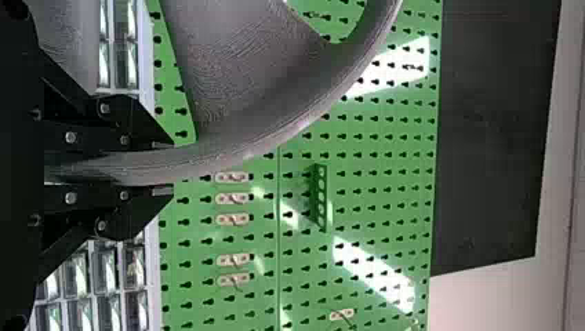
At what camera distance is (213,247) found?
0.689 meters

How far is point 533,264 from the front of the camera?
3.837ft

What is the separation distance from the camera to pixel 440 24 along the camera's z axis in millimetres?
848

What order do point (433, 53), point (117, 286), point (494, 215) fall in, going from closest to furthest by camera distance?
point (117, 286)
point (433, 53)
point (494, 215)

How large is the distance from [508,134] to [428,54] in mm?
497

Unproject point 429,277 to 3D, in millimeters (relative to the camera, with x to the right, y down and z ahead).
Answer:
(451, 364, 983)

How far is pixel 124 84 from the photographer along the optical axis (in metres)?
0.477

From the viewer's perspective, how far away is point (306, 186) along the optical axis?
75.5 centimetres

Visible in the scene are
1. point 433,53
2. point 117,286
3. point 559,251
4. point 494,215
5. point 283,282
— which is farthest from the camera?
point 559,251

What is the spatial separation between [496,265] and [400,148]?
66.3cm

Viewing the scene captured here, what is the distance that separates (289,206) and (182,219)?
249mm

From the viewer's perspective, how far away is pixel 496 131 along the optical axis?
104.8 cm

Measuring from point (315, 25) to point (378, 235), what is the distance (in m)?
0.580

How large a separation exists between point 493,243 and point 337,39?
0.924 m

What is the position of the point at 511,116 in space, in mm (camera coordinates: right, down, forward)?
(785, -188, 1066)

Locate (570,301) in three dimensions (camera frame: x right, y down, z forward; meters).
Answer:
(1.175, 0.566, 1.255)

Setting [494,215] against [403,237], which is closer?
[403,237]

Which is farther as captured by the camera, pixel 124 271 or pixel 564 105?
pixel 564 105

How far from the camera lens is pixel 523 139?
3.601ft

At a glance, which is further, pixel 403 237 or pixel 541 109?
pixel 541 109

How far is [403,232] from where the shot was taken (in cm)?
86.3

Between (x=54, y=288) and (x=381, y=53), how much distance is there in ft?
2.803

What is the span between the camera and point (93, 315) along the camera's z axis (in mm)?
484
